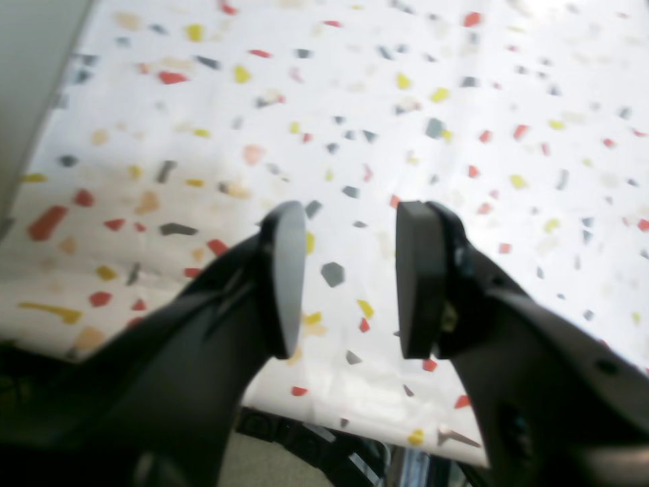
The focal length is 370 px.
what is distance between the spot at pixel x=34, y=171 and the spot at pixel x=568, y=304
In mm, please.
My estimate is 317 mm.
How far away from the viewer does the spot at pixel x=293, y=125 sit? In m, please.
I'd say 0.226 m.
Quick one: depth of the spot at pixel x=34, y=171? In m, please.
The depth is 0.215 m.
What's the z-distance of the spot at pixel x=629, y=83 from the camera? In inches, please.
It's about 9.2 in away.
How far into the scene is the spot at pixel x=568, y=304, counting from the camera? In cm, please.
The depth is 21.3 cm.
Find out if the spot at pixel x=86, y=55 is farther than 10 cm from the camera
Yes.
